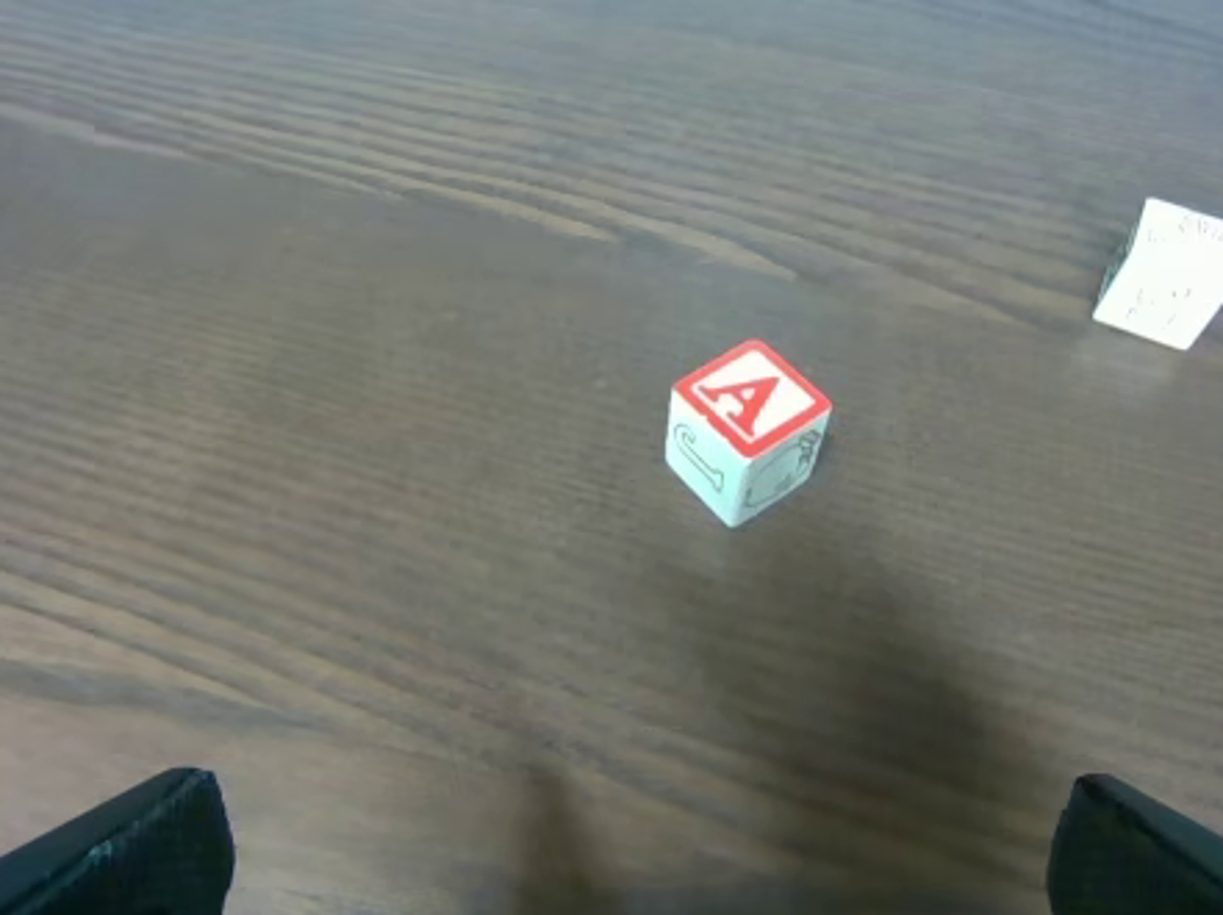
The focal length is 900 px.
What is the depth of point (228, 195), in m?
0.311
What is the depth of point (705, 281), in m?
0.292
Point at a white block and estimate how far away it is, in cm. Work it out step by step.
Position in the image: (1177, 262)
Edge pixels: (1151, 340), (1194, 211)
Size in the image = sqrt((1194 - 1151)**2 + (340 - 211)**2) = 136 px
Actual size ~ 4.0 cm
Depth = focal length * actual size / size in the image = 900 * 4.0 / 136 = 26.5 cm
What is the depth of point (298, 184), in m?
0.315
